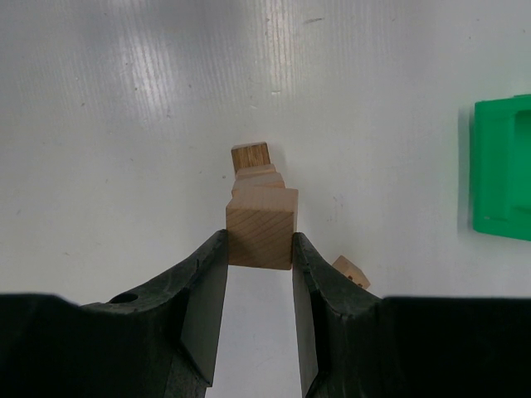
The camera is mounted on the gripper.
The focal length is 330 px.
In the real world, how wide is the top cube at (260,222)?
roughly 3.0 cm
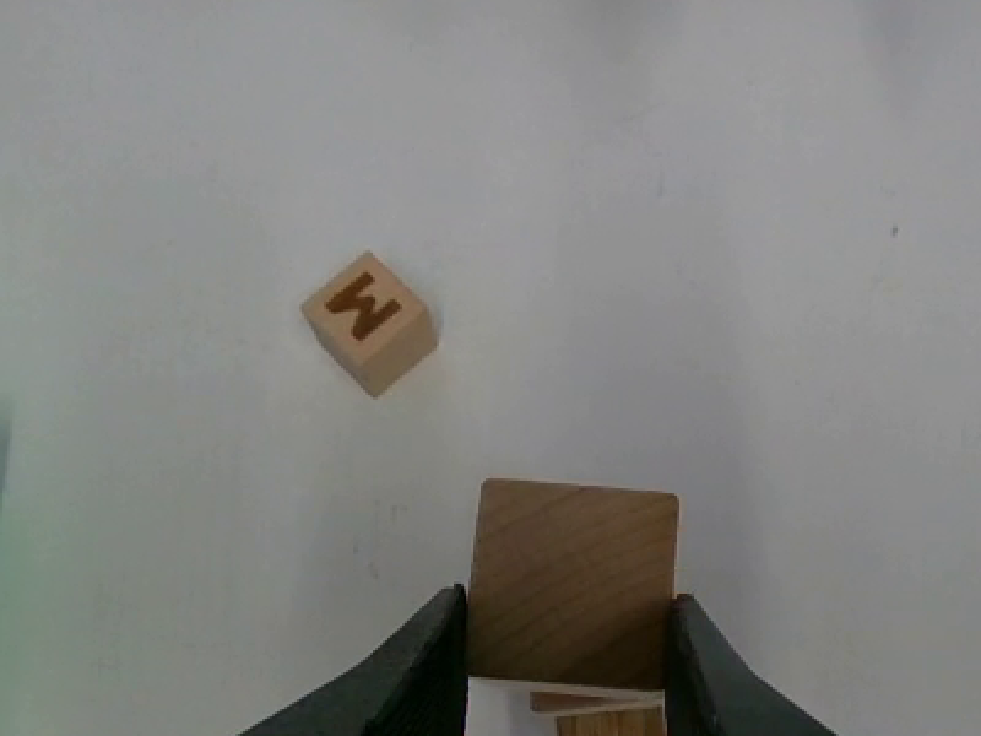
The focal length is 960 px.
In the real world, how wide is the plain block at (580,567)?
roughly 2.9 cm
